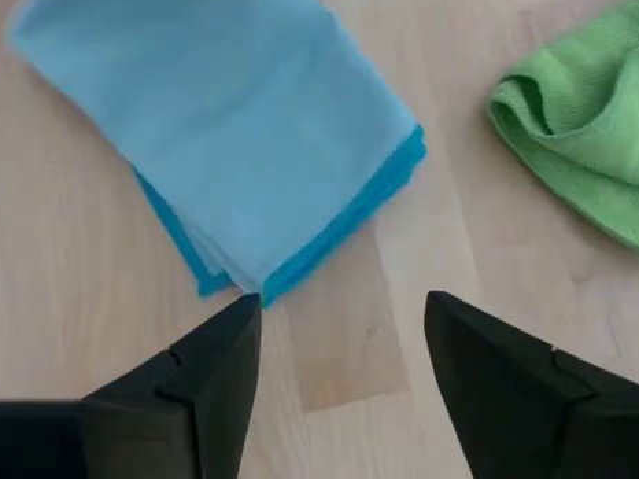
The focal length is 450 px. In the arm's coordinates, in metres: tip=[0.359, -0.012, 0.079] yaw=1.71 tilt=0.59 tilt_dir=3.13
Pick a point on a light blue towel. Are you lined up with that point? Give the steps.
Light blue towel: at (220, 76)
Spot straight below the gripper: (301, 321)
Error right in the image ≈ -0.039 m
Error up in the image ≈ 0.103 m
Image right, in the arm's axes = (cos(yaw), sin(yaw)) = (cos(1.71), sin(1.71)) = (-0.139, 0.990)
Image up, in the arm's axes = (-sin(yaw), cos(yaw)) = (-0.990, -0.139)
Move = error right * image right + error up * image up = -0.039 * (-0.139, 0.990) + 0.103 * (-0.990, -0.139) = (-0.097, -0.053) m
Target = tip + move = (0.359, -0.012) + (-0.097, -0.053) = (0.262, -0.065) m
Length of the move = sqrt((-0.097)^2 + (-0.053)^2) = 0.111 m
Lined up (within 0.02 m)? 0.111 >= 0.02, so no
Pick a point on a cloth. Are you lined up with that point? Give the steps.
Cloth: at (613, 107)
Spot straight below the gripper: (301, 321)
Error right in the image ≈ 0.136 m
Error up in the image ≈ 0.093 m
Image right, in the arm's axes = (cos(yaw), sin(yaw)) = (cos(1.71), sin(1.71)) = (-0.139, 0.990)
Image up, in the arm's axes = (-sin(yaw), cos(yaw)) = (-0.990, -0.139)
Move = error right * image right + error up * image up = 0.136 * (-0.139, 0.990) + 0.093 * (-0.990, -0.139) = (-0.111, 0.122) m
Target = tip + move = (0.359, -0.012) + (-0.111, 0.122) = (0.248, 0.110) m
Length of the move = sqrt((-0.111)^2 + 0.122^2) = 0.165 m
Lined up (within 0.02 m)? 0.165 >= 0.02, so no
